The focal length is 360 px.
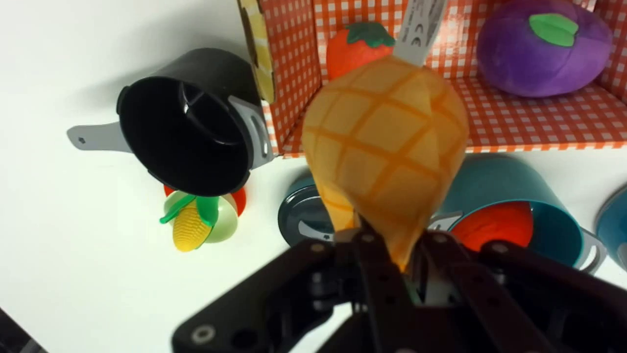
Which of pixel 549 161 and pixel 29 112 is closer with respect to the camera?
pixel 549 161

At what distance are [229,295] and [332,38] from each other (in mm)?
249

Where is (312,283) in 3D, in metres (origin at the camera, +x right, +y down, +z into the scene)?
(-0.001, 0.034, 0.114)

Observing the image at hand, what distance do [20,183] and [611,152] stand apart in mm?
671

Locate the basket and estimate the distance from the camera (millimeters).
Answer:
(543,124), 252 millimeters

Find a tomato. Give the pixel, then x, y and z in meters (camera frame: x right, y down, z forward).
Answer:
(352, 56), at (0.029, -0.093, 0.275)

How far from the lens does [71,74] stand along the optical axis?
1.208ft

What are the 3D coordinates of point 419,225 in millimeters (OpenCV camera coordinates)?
(40, 19, 139)

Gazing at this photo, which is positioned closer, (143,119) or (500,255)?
(500,255)

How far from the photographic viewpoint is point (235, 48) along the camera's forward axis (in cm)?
33.2

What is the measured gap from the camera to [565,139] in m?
0.240

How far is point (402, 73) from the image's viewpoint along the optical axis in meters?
0.148

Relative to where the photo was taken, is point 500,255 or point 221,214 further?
point 221,214

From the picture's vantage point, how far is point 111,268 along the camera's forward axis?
0.539 m

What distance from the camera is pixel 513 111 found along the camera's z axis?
0.266 metres

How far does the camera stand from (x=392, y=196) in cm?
13.8

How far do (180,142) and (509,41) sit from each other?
0.291m

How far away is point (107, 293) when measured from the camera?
22.80 inches

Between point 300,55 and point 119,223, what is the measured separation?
0.363 metres

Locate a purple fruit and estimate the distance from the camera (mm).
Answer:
(543, 49), 238 mm
